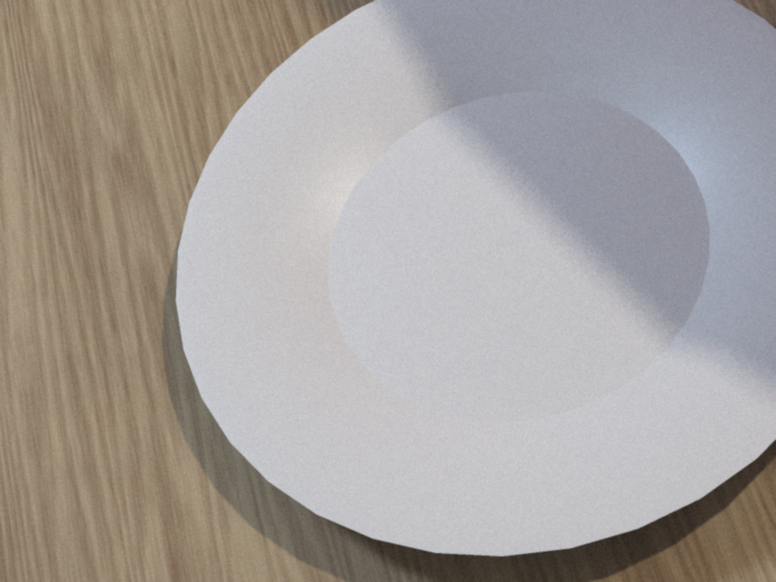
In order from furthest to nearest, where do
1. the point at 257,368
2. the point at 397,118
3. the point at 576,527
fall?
the point at 397,118, the point at 257,368, the point at 576,527

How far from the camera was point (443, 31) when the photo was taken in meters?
0.423

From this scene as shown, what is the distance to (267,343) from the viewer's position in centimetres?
38.5

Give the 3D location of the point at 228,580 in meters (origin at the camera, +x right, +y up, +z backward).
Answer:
(-0.039, -0.071, -0.367)

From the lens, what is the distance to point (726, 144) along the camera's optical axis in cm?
38.6

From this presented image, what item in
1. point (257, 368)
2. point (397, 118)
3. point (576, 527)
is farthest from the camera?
point (397, 118)

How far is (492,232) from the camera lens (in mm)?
395

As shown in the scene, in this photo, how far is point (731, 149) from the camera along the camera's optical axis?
1.262ft

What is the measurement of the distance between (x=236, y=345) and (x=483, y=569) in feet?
0.284

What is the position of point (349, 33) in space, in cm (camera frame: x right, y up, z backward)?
(-1.1, 7.4, -42.7)

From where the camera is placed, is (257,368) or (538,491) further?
(257,368)

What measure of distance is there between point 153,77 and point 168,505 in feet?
0.468

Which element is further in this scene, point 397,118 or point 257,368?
point 397,118

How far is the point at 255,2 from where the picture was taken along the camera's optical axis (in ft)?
1.516

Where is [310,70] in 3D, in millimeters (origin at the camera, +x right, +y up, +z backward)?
(-22, 63, -424)

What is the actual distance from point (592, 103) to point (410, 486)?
0.402ft

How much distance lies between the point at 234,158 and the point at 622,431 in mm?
135

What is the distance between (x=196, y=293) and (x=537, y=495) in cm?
10.9

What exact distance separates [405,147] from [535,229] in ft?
0.156

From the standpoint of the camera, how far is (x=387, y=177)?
0.412 metres

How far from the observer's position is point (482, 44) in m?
0.419

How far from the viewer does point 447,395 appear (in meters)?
0.374

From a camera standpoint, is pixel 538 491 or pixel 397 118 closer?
pixel 538 491
